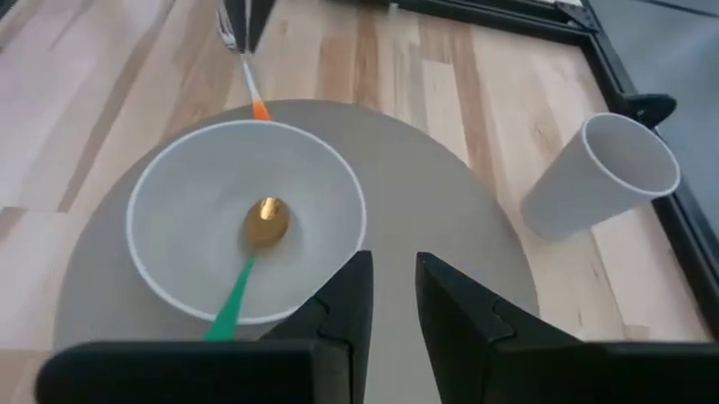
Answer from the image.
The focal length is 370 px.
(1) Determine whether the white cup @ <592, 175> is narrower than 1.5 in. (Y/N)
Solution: N
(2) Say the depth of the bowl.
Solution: The camera is 11.4 in from the bowl.
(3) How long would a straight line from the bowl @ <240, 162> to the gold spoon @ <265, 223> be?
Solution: That's roughly 2.1 in.
